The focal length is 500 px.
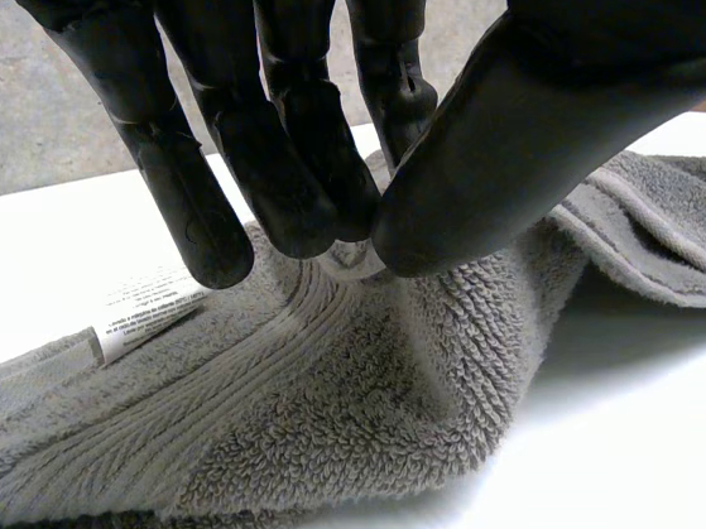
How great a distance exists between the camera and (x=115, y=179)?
0.624 m

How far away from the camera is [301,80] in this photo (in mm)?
137

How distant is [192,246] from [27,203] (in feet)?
1.795

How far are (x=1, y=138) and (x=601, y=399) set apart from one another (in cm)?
66.7

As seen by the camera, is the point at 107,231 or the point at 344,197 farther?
the point at 107,231

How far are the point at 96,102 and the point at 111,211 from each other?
8.04 inches

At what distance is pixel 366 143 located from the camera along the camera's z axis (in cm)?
71.2

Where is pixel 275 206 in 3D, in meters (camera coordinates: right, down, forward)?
(-0.018, -0.013, 0.117)

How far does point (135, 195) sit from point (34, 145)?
0.524 ft

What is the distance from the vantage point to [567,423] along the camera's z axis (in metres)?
0.177

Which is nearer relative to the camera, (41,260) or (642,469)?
(642,469)

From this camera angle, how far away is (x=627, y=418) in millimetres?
179

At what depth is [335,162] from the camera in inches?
5.13

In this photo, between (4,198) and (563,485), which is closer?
(563,485)

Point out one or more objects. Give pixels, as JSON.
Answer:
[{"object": "towel", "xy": [378, 412]}]

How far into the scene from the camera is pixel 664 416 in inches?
7.02

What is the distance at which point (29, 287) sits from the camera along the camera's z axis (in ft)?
1.142

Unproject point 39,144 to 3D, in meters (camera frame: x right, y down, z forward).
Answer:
(-0.375, -0.144, 0.604)
